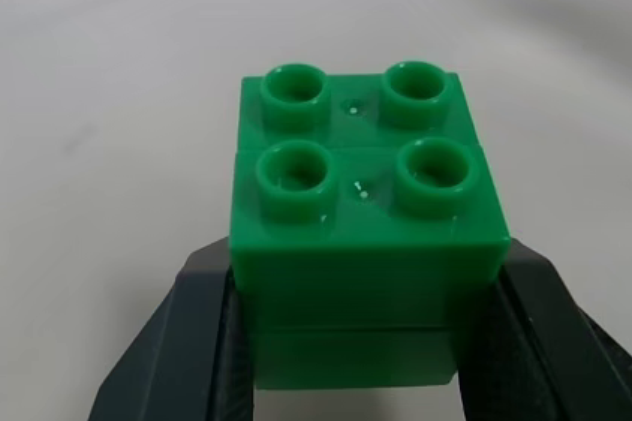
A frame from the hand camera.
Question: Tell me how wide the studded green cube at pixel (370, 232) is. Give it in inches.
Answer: 1.3

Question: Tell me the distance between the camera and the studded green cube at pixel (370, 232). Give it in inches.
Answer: 2.8

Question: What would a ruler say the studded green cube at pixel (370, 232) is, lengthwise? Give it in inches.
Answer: 1.9

